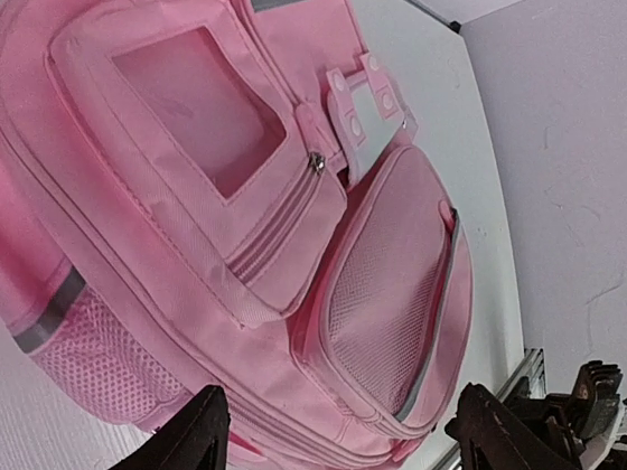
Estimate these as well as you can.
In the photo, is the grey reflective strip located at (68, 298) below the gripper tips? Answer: No.
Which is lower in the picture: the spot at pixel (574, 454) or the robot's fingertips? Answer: The spot at pixel (574, 454) is lower in the picture.
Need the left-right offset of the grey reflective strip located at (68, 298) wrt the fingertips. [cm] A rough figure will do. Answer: My estimate is 12 centimeters to the left.
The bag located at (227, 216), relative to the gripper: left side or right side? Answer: Hmm, left.
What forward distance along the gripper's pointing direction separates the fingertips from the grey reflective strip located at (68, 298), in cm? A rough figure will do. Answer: 3 centimeters or so.
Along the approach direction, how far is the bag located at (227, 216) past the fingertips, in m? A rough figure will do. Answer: 0.08 meters in the pointing direction.
